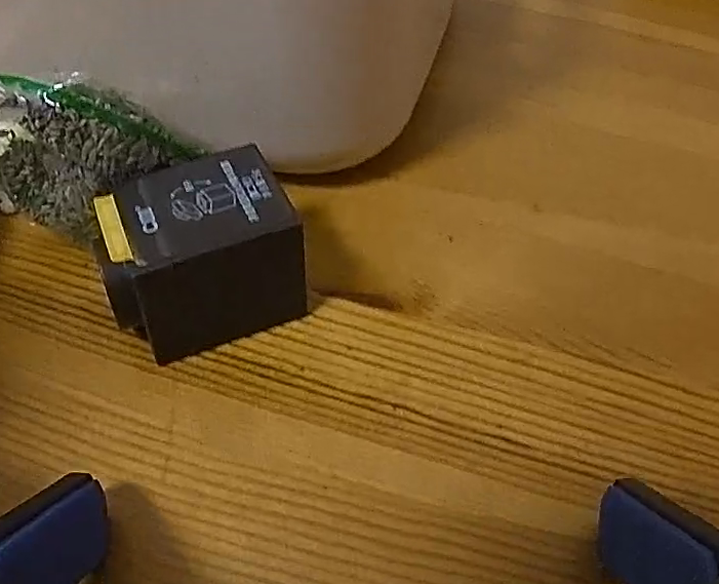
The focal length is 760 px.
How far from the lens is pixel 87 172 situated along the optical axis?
0.174 meters

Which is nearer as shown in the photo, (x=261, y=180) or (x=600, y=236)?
(x=261, y=180)

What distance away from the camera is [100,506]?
131 millimetres

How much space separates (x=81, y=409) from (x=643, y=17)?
0.279m

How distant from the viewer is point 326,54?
0.177 meters

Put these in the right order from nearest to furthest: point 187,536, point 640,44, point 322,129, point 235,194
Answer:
point 187,536 < point 235,194 < point 322,129 < point 640,44

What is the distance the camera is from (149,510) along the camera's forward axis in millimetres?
154

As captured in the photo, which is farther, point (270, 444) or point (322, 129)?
point (322, 129)

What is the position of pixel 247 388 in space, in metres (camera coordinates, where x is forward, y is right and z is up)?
(0.176, -0.026, -0.022)

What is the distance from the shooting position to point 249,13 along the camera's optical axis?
16.5 centimetres

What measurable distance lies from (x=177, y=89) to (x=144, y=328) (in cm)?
6.2

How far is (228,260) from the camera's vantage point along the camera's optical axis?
0.539 feet

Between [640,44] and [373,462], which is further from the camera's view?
[640,44]

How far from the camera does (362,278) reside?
7.85 inches

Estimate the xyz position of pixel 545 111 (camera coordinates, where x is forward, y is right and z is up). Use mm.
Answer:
(253, 64, 62)

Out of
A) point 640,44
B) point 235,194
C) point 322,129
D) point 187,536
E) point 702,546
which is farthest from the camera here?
point 640,44

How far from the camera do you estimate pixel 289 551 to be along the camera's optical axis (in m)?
0.149

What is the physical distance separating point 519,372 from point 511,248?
0.137 feet

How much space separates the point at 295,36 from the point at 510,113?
0.343 feet

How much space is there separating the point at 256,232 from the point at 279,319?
0.092 ft

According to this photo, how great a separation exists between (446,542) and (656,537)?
0.178 feet

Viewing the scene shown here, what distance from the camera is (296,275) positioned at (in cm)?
17.7

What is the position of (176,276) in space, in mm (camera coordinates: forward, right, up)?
(161, -39, 3)
